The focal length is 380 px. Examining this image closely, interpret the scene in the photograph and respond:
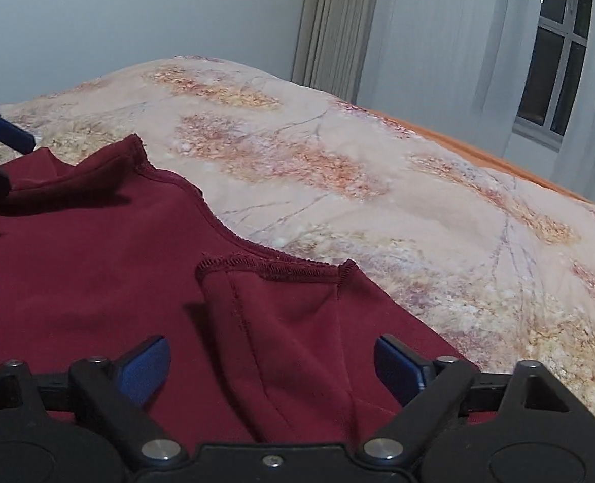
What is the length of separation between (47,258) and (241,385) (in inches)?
5.96

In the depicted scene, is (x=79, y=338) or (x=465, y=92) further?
(x=465, y=92)

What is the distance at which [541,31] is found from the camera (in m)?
2.207

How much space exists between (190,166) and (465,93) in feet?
7.657

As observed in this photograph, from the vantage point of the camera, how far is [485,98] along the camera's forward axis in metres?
2.127

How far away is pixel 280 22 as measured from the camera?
2.312 m

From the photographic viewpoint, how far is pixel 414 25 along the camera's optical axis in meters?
2.176

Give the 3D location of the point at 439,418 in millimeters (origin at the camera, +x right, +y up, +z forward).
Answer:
(29, -35, 67)

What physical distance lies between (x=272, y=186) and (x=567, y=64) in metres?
3.167

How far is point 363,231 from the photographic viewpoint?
0.339 meters

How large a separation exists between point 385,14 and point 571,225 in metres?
2.366

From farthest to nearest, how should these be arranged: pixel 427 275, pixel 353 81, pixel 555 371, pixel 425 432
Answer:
1. pixel 353 81
2. pixel 427 275
3. pixel 555 371
4. pixel 425 432

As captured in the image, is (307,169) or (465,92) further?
(465,92)

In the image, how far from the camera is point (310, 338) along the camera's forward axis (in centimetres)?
19.4

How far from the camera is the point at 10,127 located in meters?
0.234

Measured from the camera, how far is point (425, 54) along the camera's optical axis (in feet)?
7.301

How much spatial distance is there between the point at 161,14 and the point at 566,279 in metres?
1.940

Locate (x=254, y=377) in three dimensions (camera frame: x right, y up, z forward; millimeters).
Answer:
(-18, -57, 153)

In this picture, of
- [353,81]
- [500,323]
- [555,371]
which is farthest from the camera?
[353,81]

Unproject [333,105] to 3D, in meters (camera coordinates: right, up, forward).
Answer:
(0.068, 0.252, 0.674)

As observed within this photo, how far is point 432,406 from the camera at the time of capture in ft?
0.233

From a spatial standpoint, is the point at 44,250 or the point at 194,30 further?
the point at 194,30

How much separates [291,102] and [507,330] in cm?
54.5
